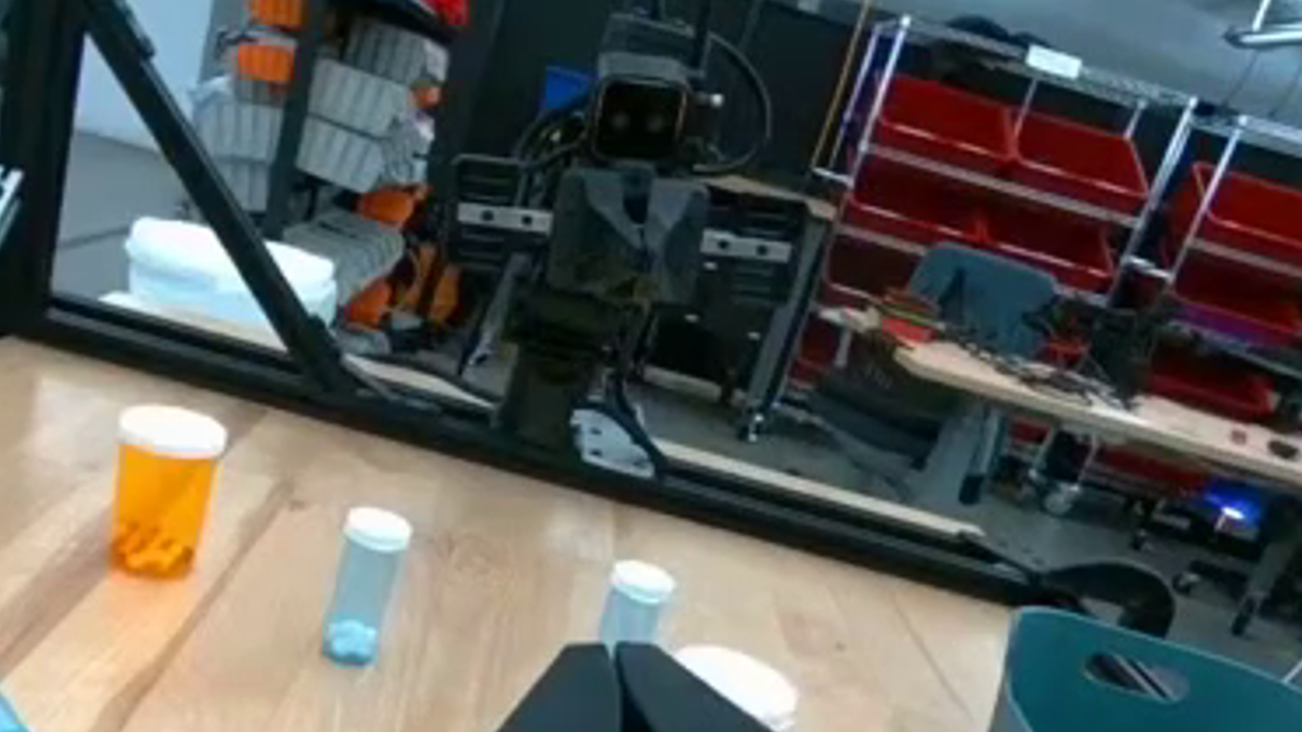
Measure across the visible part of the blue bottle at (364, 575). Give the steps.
Physical size ≈ 6.5 cm
Opposite edges: (340, 659), (383, 511)
Size in pixels = √((383 − 340)² + (659 − 511)²) = 154 px
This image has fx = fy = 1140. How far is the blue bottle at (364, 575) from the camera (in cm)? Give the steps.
Depth = focal length × physical size / size in pixels = 1140 × 6.5 / 154 = 48.1 cm
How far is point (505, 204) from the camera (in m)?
0.58
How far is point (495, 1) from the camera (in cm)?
333.9
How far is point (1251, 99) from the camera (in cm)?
445.4
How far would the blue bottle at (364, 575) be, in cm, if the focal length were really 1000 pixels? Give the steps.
Depth = focal length × physical size / size in pixels = 1000 × 6.5 / 154 = 42.2 cm
